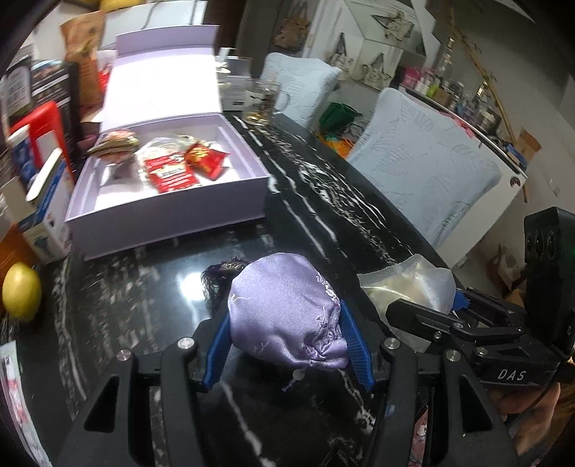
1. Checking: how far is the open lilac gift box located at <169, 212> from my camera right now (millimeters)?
191 millimeters.
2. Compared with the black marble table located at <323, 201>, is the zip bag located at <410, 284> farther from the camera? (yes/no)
No.
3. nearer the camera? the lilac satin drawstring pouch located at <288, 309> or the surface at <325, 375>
The lilac satin drawstring pouch located at <288, 309>.
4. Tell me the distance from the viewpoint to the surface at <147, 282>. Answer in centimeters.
17.5 centimeters.
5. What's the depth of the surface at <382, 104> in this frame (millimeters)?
539 millimeters.
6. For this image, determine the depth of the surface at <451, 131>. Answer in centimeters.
44.8 centimeters.
